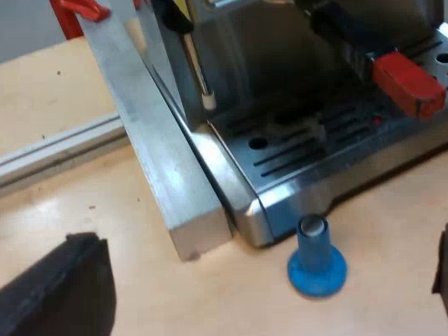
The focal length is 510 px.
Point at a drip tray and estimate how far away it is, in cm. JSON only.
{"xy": [341, 150], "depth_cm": 46.1}
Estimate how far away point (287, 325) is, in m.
0.410
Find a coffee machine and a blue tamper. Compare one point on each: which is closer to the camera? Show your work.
Coffee machine: at (266, 38), depth ≈ 49.0 cm
Blue tamper: at (318, 259), depth ≈ 40.1 cm
Comparison: 40.1 < 49.0
Closer to the camera: blue tamper
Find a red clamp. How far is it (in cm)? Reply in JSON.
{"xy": [73, 4], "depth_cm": 70.9}
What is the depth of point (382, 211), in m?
0.476
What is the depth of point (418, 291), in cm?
41.5
